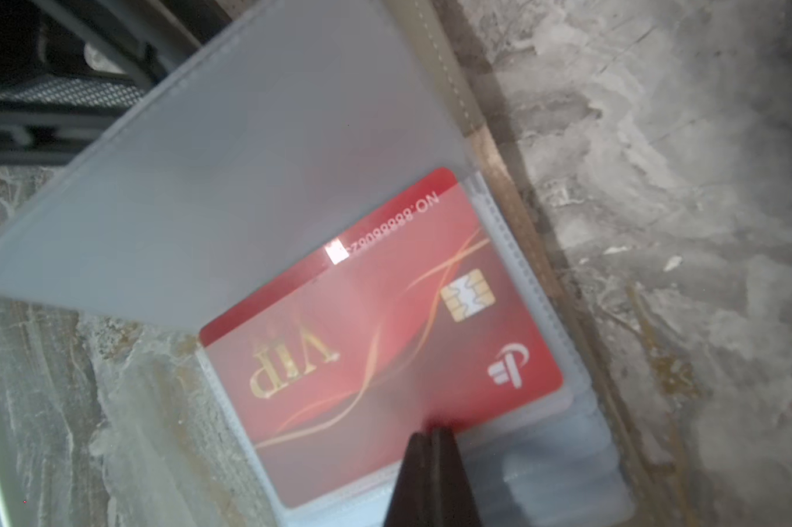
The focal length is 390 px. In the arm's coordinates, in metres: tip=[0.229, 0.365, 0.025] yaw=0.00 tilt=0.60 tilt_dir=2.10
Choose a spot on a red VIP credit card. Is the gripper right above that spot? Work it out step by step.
Red VIP credit card: pixel (388, 341)
Where the gripper would land: (436, 430)
Offset right in the picture ≈ -0.008 m
Offset up in the picture ≈ 0.025 m
Picture right, in the arm's axes = (cos(yaw), sin(yaw)) = (cos(0.00), sin(0.00)) = (1.000, 0.000)
Picture up, in the arm's axes = (-sin(yaw), cos(yaw)) = (0.000, 1.000)
Move = offset right * picture right + offset up * picture up = -0.008 * (1.000, 0.000) + 0.025 * (0.000, 1.000) = (-0.008, 0.025) m
Target = tip + move = (0.229, 0.365) + (-0.008, 0.025) = (0.221, 0.390) m
Distance to move = sqrt((-0.008)^2 + 0.025^2) = 0.026 m
Lined up (within 0.02 m)? 0.026 >= 0.02, so no
